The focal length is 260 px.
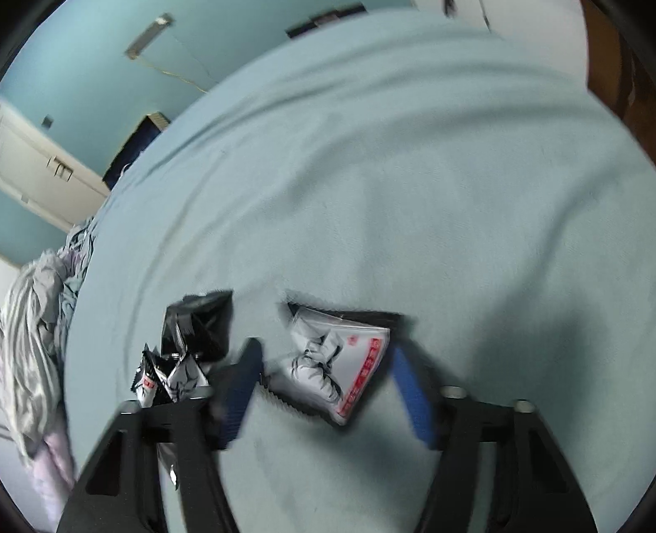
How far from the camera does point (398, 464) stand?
96 mm

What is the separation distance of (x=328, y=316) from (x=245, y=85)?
0.47 meters

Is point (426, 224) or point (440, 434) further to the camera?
point (426, 224)

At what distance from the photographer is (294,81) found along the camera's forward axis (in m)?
0.29

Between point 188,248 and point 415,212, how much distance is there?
21.0 centimetres

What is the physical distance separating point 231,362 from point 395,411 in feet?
0.36

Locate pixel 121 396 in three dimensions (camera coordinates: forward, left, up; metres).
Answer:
(0.205, 0.251, -0.154)

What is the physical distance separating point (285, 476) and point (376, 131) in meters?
0.25

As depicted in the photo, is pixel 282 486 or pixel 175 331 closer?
pixel 282 486

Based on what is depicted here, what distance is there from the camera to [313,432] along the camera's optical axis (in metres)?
0.12

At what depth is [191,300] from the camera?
0.17 meters

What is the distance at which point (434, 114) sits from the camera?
6.54 inches

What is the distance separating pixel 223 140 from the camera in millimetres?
297

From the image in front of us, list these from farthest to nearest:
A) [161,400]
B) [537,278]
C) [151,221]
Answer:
[151,221]
[161,400]
[537,278]

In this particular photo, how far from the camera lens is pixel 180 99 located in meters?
1.09

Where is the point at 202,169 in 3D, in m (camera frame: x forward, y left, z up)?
(0.287, 0.161, 0.127)

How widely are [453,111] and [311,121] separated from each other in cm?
13.3

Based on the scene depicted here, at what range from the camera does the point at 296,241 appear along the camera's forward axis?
0.568ft

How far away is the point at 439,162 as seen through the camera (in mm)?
150

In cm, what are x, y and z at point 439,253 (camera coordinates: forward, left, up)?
(13.0, -6.0, 0.8)

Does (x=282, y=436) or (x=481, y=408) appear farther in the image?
(x=282, y=436)

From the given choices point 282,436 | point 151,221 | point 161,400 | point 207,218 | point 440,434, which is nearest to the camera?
point 440,434

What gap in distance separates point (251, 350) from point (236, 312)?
0.235ft
